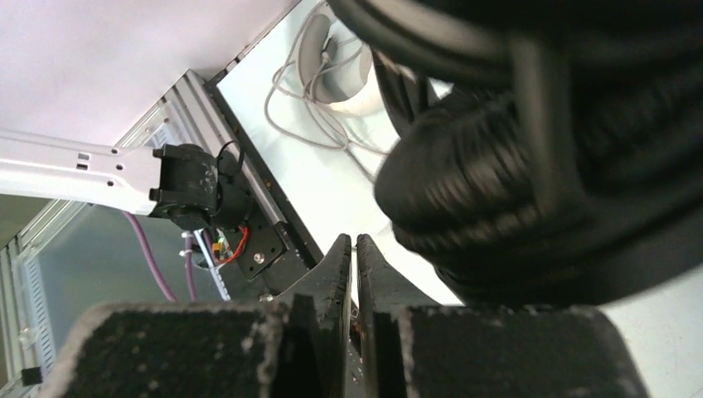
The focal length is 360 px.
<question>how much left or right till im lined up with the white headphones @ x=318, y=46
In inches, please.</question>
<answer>It comes to 1.9 inches to the left.</answer>
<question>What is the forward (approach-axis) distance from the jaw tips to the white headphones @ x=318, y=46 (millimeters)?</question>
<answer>Still 400 millimeters.</answer>
